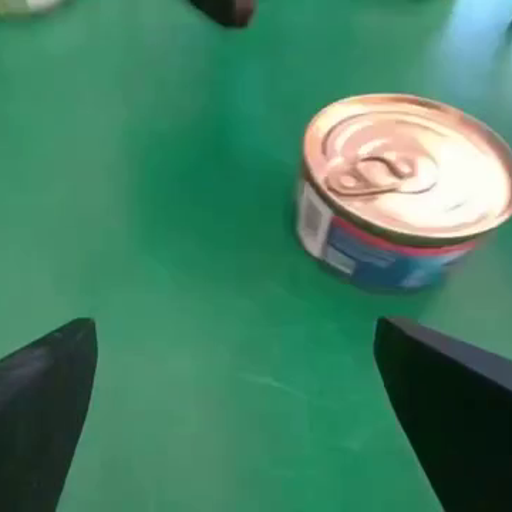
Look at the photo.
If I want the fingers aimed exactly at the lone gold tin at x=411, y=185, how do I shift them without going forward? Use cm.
right: 7.3 cm / up: 1.8 cm
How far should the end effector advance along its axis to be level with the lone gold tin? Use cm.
about 8.5 cm
